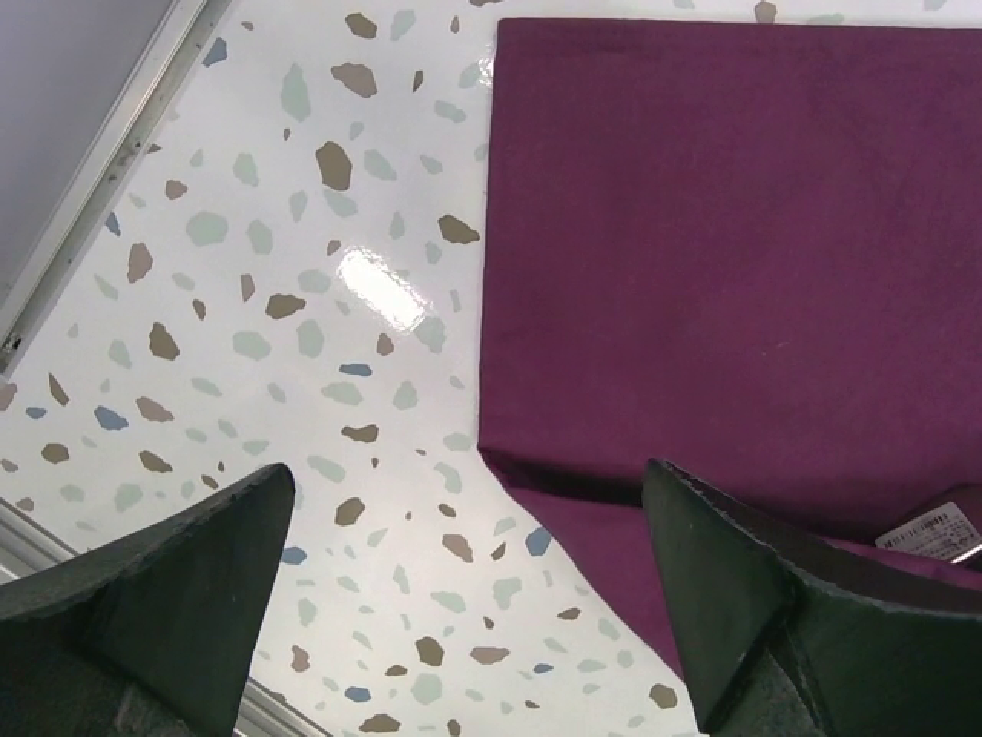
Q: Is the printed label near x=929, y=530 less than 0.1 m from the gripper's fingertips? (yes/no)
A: no
